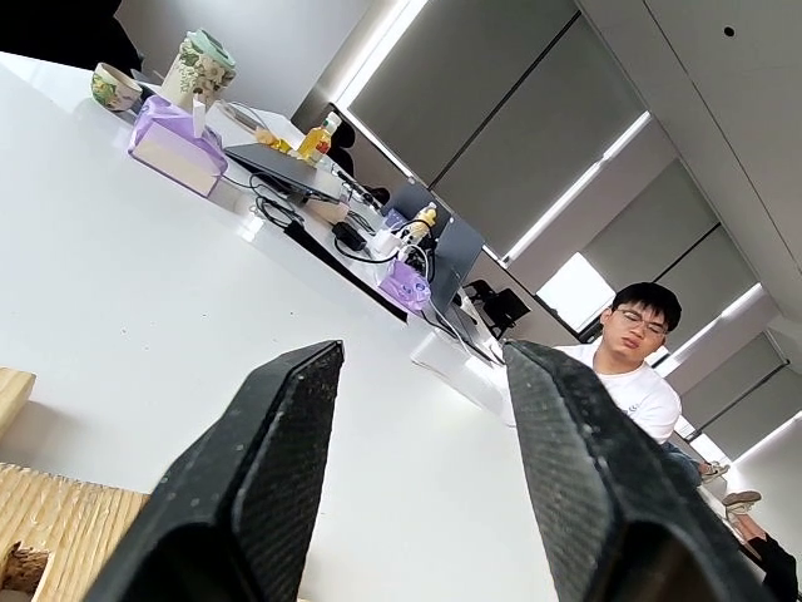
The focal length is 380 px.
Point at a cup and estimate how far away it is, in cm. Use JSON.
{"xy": [115, 90], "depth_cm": 50.6}
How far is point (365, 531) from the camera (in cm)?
28.7
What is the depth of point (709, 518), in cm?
4.8
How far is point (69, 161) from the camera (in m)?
0.37
